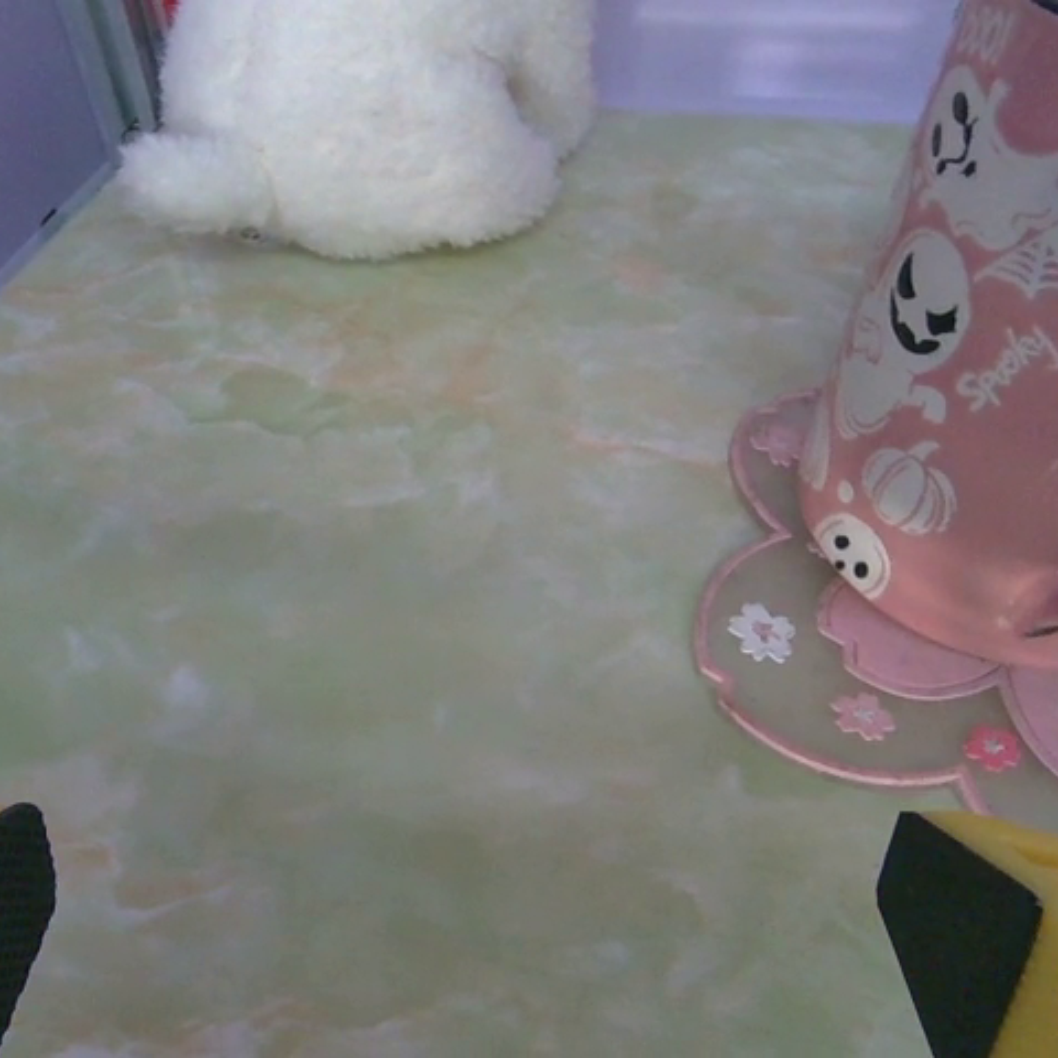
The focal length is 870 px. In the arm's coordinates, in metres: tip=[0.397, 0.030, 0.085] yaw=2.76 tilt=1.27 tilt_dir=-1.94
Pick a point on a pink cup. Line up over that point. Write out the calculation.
Pink cup: at (977, 468)
Going straight down, the gripper lands at: (474, 992)
Gap right in the image ≈ 0.089 m
Gap up in the image ≈ 0.068 m
Image right, in the arm's axes = (cos(yaw), sin(yaw)) = (cos(2.76), sin(2.76)) = (-0.928, 0.372)
Image up, in the arm's axes = (-sin(yaw), cos(yaw)) = (-0.372, -0.928)
Move = gap right × image right + gap up × image up = 0.089 × (-0.928, 0.372) + 0.068 × (-0.372, -0.928) = (-0.108, -0.030) m
New position = tip + move = (0.397, 0.030) + (-0.108, -0.030) = (0.289, 0.000) m
Length of the move = √((-0.108)² + (-0.030)²) = 0.112 m
Lined up before moving (within 0.02 m)? 0.112 ≥ 0.02, so no
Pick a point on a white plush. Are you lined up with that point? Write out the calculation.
White plush: at (371, 131)
Going straight down, the gripper lands at: (474, 992)
Gap right in the image ≈ -0.030 m
Gap up in the image ≈ 0.219 m
Image right, in the arm's axes = (cos(yaw), sin(yaw)) = (cos(2.76), sin(2.76)) = (-0.928, 0.372)
Image up, in the arm's axes = (-sin(yaw), cos(yaw)) = (-0.372, -0.928)
Move = gap right × image right + gap up × image up = -0.030 × (-0.928, 0.372) + 0.219 × (-0.372, -0.928) = (-0.054, -0.214) m
New position = tip + move = (0.397, 0.030) + (-0.054, -0.214) = (0.343, -0.184) m
Length of the move = √((-0.054)² + (-0.214)²) = 0.221 m
Lined up (within 0.02 m)? 0.221 ≥ 0.02, so no
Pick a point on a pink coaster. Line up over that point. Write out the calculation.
Pink coaster: at (860, 699)
Going straight down, the gripper lands at: (474, 992)
Gap right in the image ≈ 0.080 m
Gap up in the image ≈ 0.055 m
Image right, in the arm's axes = (cos(yaw), sin(yaw)) = (cos(2.76), sin(2.76)) = (-0.928, 0.372)
Image up, in the arm's axes = (-sin(yaw), cos(yaw)) = (-0.372, -0.928)
Move = gap right × image right + gap up × image up = 0.080 × (-0.928, 0.372) + 0.055 × (-0.372, -0.928) = (-0.095, -0.021) m
New position = tip + move = (0.397, 0.030) + (-0.095, -0.021) = (0.302, 0.009) m
Length of the move = √((-0.095)² + (-0.021)²) = 0.097 m
Lined up before moving (within 0.02 m)? 0.097 ≥ 0.02, so no
